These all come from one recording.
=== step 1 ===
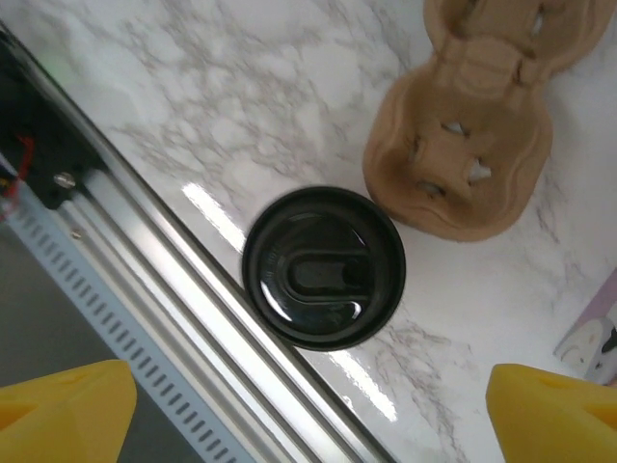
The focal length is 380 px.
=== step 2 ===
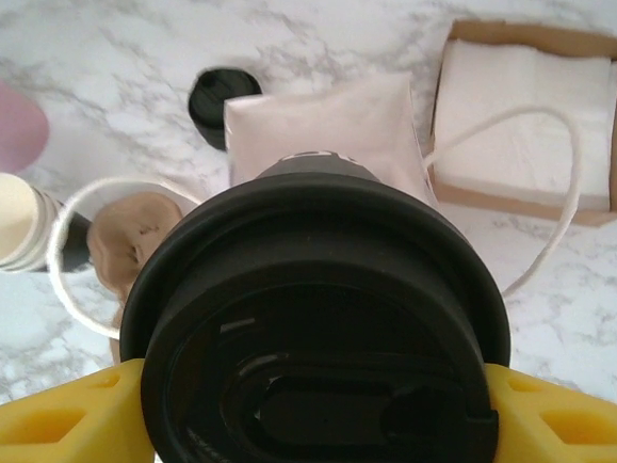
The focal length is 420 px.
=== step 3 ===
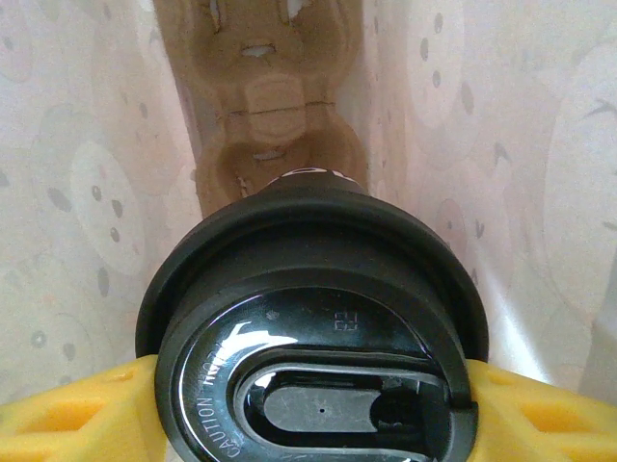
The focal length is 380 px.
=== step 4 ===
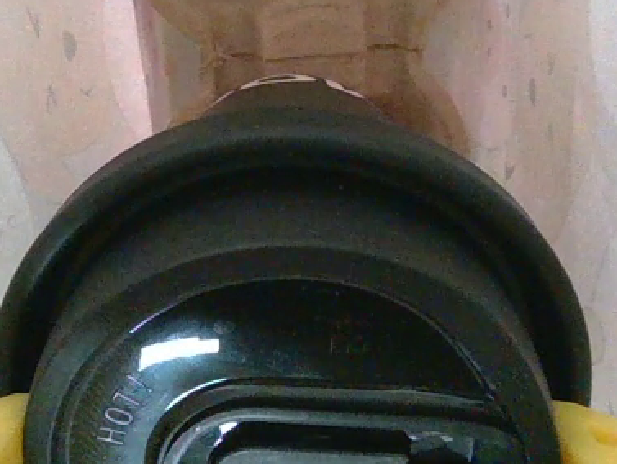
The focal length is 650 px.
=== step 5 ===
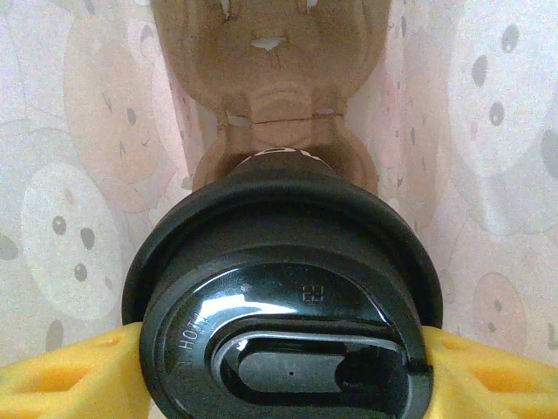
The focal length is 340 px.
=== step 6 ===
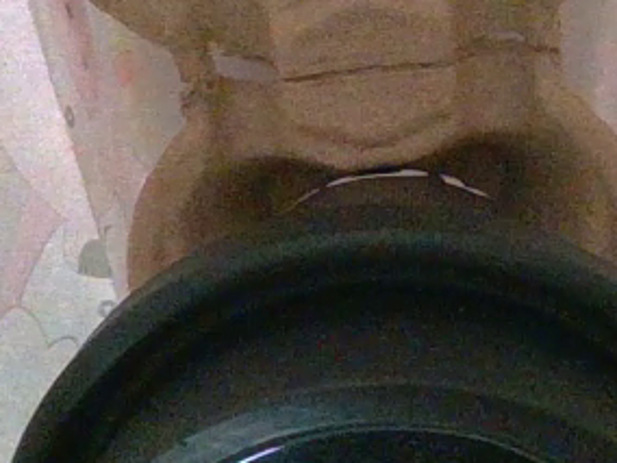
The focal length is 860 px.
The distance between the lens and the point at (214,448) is 7.1 cm.
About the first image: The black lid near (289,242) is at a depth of 19.3 cm.
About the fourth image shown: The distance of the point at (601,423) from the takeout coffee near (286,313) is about 4.5 cm.
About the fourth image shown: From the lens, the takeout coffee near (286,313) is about 7.1 cm away.
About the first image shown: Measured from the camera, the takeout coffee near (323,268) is 18.9 cm away.
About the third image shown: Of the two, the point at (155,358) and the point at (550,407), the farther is the point at (155,358).
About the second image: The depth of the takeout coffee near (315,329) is 7.4 cm.
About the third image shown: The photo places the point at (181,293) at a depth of 8.7 cm.
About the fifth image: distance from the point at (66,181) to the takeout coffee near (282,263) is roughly 6.7 cm
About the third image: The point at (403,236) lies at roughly 8.2 cm from the camera.
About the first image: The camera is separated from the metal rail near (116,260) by 34.8 cm.
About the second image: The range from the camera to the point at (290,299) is 7.3 cm.
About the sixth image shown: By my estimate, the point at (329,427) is 7.0 cm from the camera.
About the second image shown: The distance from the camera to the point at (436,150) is 48.5 cm.
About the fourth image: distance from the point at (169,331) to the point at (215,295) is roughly 0.7 cm
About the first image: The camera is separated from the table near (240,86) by 31.5 cm.
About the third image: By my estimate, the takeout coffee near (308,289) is 7.0 cm from the camera.
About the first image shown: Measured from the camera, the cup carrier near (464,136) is 27.2 cm away.
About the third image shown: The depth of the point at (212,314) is 7.1 cm.
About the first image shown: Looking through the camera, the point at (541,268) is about 28.2 cm away.
